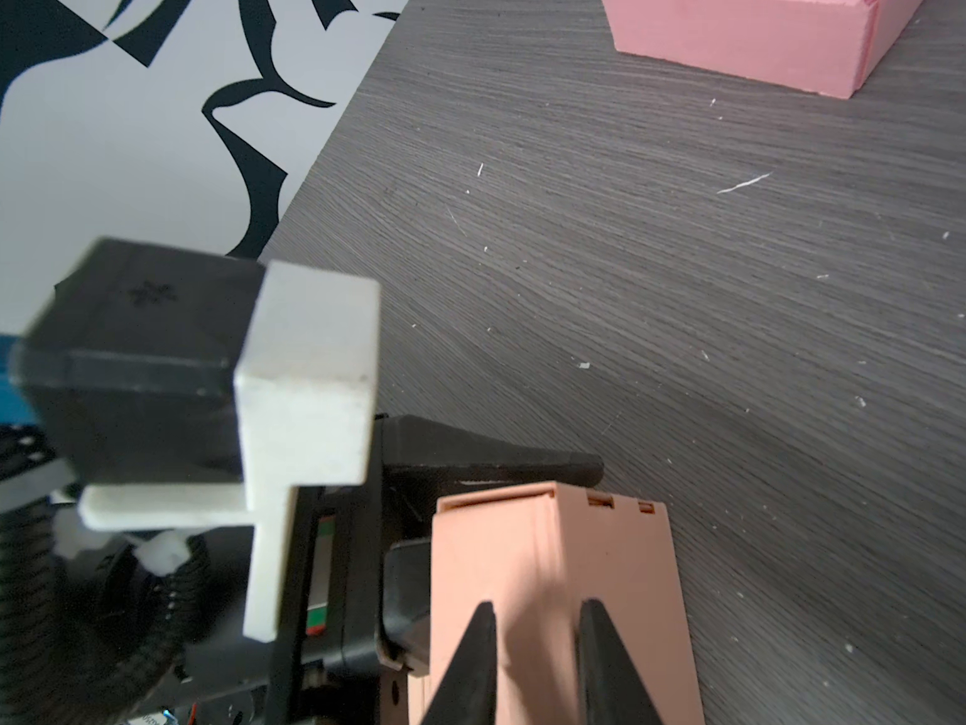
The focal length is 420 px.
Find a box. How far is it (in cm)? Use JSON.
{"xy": [812, 45], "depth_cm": 18.9}
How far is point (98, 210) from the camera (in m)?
0.415
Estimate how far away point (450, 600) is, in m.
0.110
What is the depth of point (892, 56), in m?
0.194
